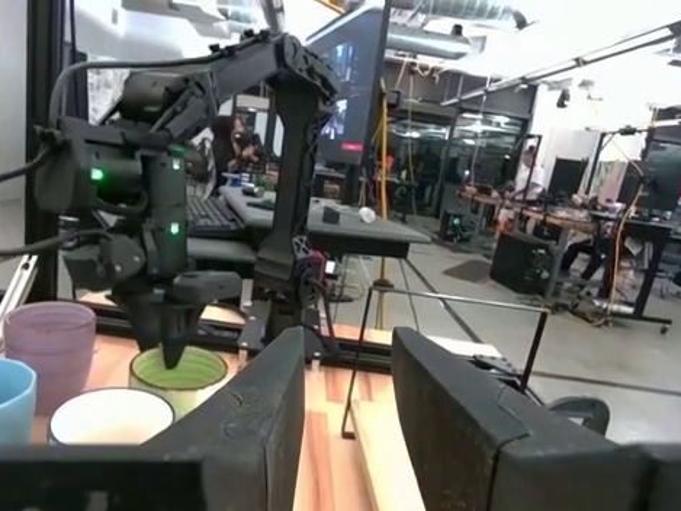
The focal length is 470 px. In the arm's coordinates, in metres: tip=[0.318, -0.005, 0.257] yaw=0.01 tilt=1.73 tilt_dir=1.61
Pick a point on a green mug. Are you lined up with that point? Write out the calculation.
Green mug: at (188, 383)
Spot straight below the gripper: below the picture
Gap right in the picture ≈ -0.090 m
Gap up in the picture ≈ 0.276 m
Picture right, in the arm's axes = (cos(yaw), sin(yaw)) = (cos(0.01), sin(0.01)) = (1.000, 0.010)
Picture up, in the arm's axes = (-sin(yaw), cos(yaw)) = (-0.010, 1.000)
Move = gap right × picture right + gap up × picture up = -0.090 × (1.000, 0.010) + 0.276 × (-0.010, 1.000) = (-0.093, 0.275) m
Goal = tip + move = (0.318, -0.005) + (-0.093, 0.275) = (0.225, 0.270) m
Distance to move = √((-0.093)² + 0.275²) = 0.290 m
Lined up (within 0.02 m)? 0.290 ≥ 0.02, so no
